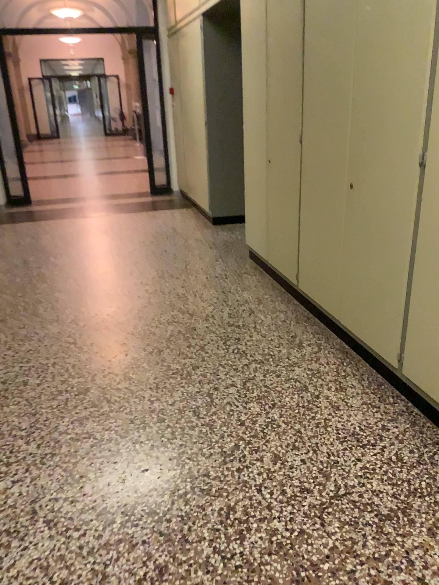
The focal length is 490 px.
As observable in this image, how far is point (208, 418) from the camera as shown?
2.34m

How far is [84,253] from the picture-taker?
4.84 m

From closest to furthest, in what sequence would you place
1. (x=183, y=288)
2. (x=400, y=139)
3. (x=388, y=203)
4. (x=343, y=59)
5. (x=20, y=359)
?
(x=400, y=139)
(x=388, y=203)
(x=343, y=59)
(x=20, y=359)
(x=183, y=288)

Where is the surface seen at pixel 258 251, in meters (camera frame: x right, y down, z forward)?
(0.35, -0.30, 4.22)

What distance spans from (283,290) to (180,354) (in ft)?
3.83

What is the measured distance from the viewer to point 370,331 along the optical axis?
2.58 m

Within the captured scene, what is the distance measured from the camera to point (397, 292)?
2.26m

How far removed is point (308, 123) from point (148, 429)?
1.98m

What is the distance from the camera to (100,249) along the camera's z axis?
4.97 meters

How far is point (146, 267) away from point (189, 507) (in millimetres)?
2821

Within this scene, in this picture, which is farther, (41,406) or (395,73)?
(41,406)

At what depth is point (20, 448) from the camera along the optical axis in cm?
218

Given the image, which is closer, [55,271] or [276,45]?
[276,45]

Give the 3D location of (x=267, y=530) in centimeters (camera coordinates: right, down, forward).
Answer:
(17, 87, 173)

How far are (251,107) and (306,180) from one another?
1111mm

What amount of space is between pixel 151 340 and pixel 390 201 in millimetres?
1672

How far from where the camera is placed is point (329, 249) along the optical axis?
114 inches

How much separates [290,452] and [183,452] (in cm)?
46

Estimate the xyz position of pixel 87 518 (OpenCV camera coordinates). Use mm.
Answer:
(-486, 860, 1796)

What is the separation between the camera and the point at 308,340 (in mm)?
2979

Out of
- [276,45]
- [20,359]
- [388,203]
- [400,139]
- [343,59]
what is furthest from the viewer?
[276,45]

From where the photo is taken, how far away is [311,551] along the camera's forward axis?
1645mm

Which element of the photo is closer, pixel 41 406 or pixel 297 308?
pixel 41 406
